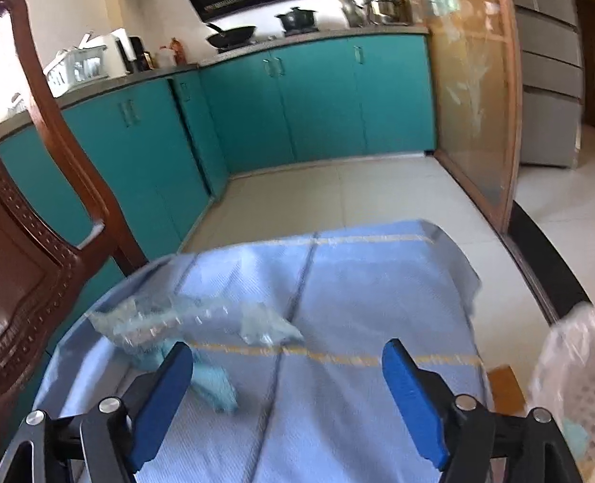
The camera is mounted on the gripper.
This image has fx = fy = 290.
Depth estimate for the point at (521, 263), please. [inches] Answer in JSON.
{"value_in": 30.4}
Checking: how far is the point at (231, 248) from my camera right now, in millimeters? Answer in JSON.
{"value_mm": 379}
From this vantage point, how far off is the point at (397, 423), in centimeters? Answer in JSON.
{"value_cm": 15.9}
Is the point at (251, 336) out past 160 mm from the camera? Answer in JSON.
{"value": true}
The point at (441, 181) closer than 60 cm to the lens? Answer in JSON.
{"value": false}
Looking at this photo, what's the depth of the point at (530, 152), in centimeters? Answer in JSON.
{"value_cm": 128.6}
